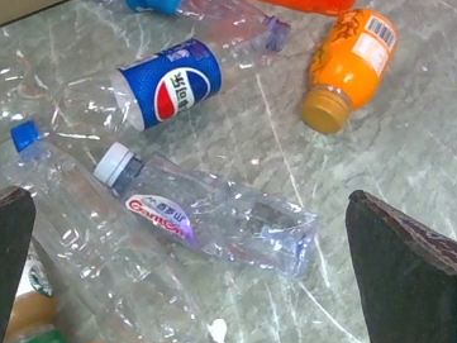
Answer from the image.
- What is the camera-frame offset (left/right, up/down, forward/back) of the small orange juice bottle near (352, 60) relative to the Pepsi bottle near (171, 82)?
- Right: 15.6 cm, up: 2.4 cm and forward: 4.1 cm.
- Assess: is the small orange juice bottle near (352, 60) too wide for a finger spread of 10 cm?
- No.
